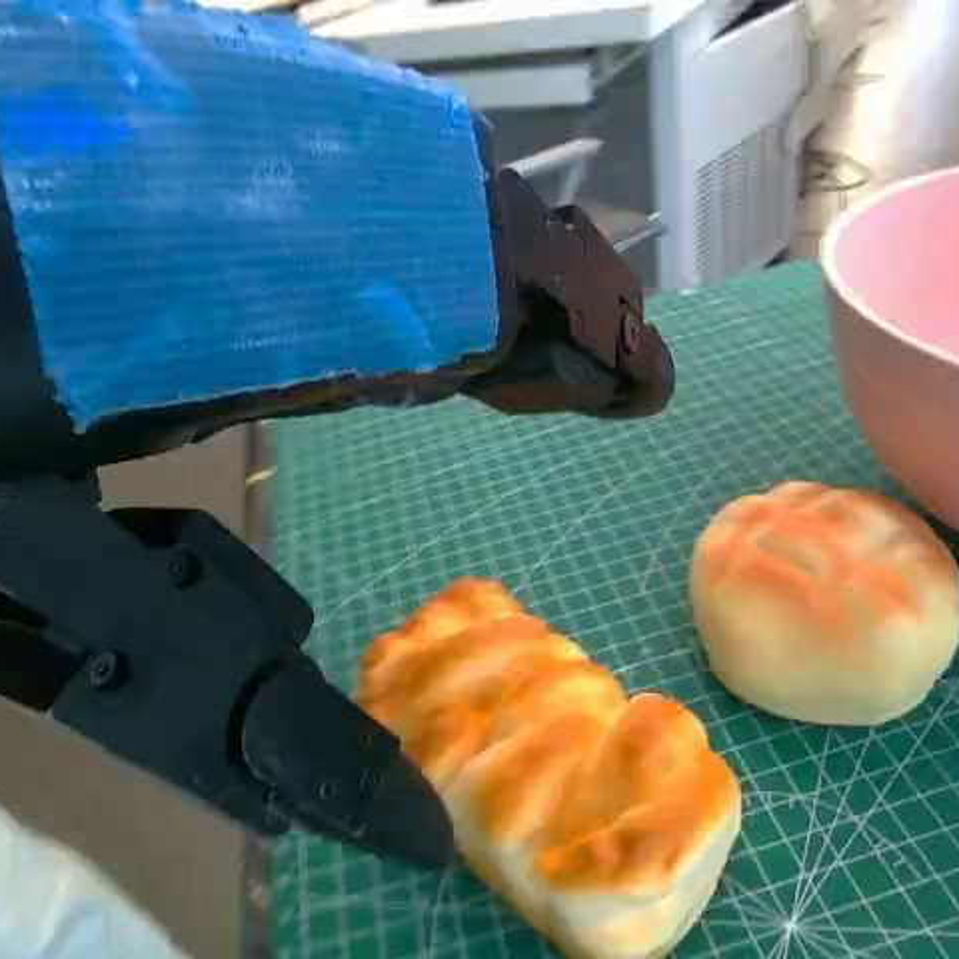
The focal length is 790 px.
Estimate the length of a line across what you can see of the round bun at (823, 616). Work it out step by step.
Real span ≈ 7.1 cm
Endpoints: (806, 722), (845, 488)
Span in the image = √((845 - 806)² + (722 - 488)²) = 237 px
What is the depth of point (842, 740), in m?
0.22
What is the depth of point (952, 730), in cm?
22.0
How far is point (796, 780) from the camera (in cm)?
21.5
